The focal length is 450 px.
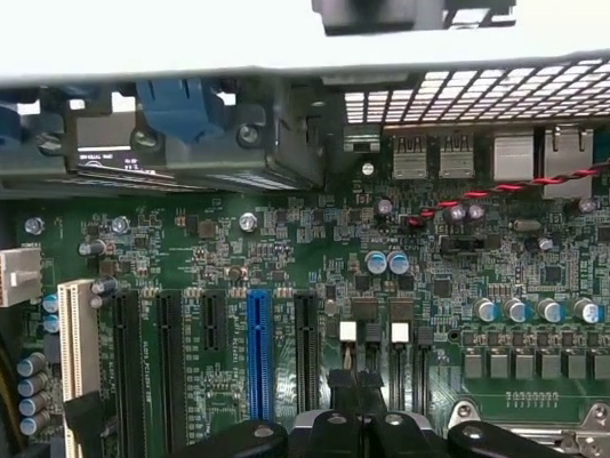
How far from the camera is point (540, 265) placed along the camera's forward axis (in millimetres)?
184

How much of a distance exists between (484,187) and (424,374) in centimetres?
8.3

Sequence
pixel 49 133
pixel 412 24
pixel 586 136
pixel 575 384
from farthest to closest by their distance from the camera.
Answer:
pixel 575 384 > pixel 586 136 > pixel 49 133 > pixel 412 24

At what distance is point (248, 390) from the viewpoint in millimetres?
202

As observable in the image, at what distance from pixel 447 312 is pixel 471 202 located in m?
0.048

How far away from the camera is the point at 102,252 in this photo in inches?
8.13

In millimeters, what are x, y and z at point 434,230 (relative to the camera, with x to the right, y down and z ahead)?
(55, 1, 189)

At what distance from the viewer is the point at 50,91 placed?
0.290ft

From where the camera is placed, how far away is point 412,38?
0.136 ft

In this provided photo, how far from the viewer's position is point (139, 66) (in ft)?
0.145

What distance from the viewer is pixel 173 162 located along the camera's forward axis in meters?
0.088

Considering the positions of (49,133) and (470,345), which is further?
(470,345)

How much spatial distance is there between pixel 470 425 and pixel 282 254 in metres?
0.115

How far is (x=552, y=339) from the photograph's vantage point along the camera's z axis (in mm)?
184

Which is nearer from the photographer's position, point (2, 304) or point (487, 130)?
point (487, 130)

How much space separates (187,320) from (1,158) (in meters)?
0.126

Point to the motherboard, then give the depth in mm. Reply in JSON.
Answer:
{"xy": [301, 248], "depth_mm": 196}

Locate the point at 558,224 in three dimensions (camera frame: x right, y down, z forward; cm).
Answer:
(10.5, -0.2, 18.2)

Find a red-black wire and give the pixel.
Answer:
(529,185)
